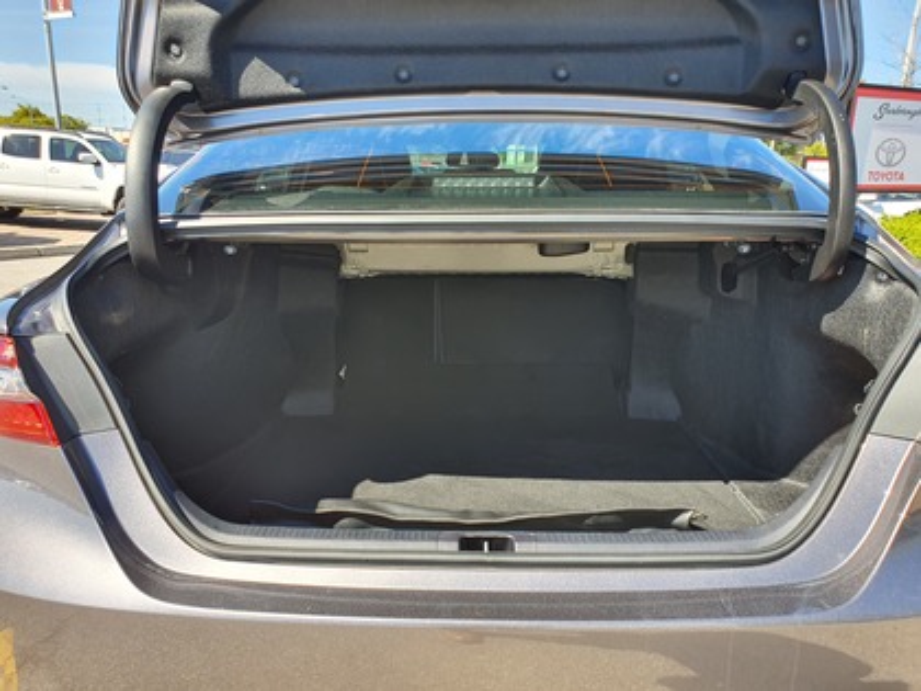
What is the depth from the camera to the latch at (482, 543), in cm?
97.5
